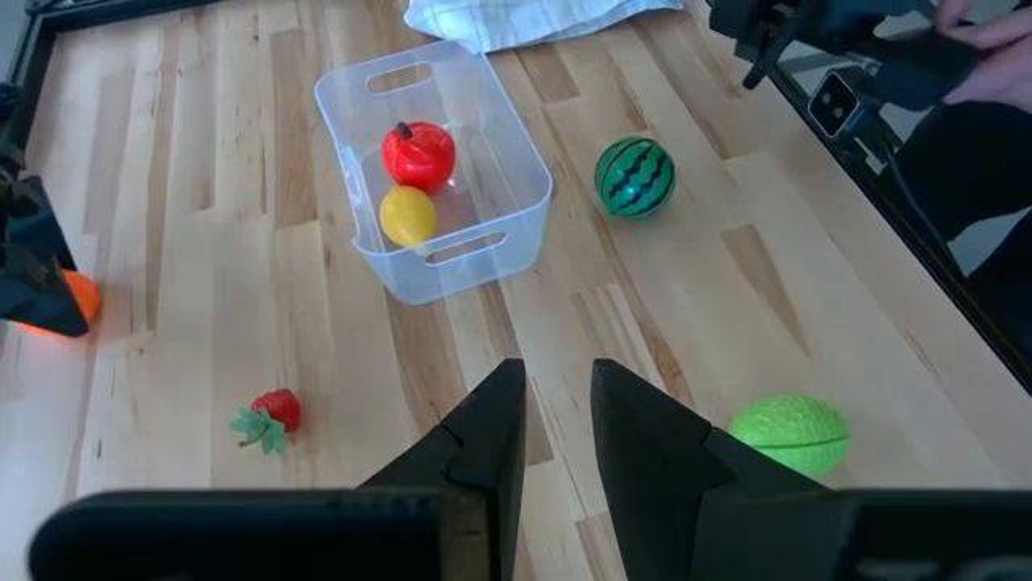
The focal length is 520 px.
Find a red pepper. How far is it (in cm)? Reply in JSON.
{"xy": [416, 144], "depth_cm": 40.6}
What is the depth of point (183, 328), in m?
0.40
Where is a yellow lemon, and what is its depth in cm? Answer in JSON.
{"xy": [407, 208], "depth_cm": 38.9}
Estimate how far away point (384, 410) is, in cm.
36.1
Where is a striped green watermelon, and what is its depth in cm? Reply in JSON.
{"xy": [636, 163], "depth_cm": 39.4}
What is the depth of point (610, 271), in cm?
40.8
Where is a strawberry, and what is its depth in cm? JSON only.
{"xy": [266, 420], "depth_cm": 33.1}
